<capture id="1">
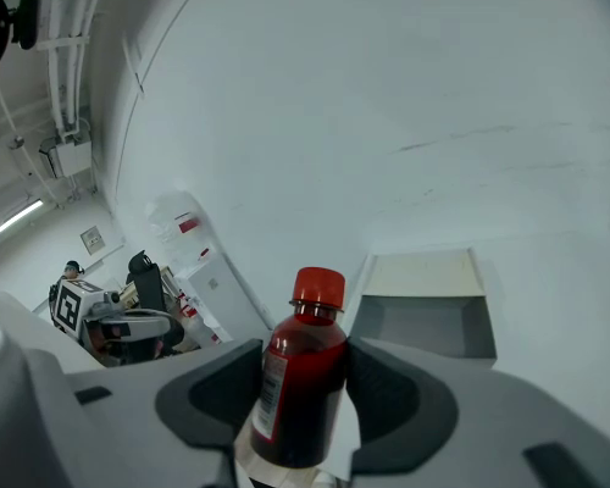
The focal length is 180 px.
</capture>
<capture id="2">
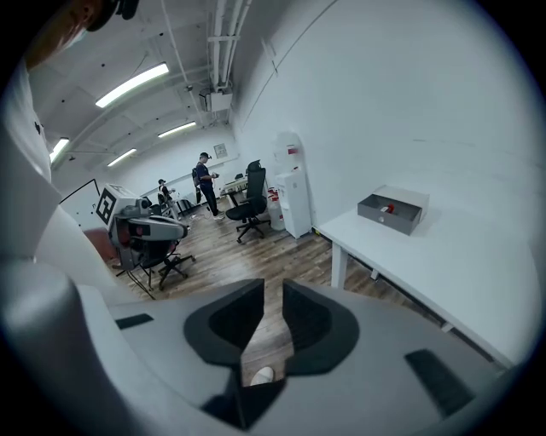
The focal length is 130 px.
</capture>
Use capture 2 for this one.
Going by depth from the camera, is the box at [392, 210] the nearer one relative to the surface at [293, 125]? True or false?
true
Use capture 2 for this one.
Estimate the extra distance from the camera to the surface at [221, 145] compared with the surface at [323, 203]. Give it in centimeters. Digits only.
254.2
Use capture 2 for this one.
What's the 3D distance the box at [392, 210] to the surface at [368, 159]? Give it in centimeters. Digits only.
45.8
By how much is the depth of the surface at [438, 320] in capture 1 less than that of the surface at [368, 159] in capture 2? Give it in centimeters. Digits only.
39.0
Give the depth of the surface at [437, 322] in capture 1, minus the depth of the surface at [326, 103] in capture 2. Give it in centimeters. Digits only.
-45.5
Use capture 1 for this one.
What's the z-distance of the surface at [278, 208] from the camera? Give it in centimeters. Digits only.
74.1
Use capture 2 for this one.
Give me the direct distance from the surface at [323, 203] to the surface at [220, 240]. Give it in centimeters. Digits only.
165.2
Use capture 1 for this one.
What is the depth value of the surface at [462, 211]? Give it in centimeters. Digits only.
42.1
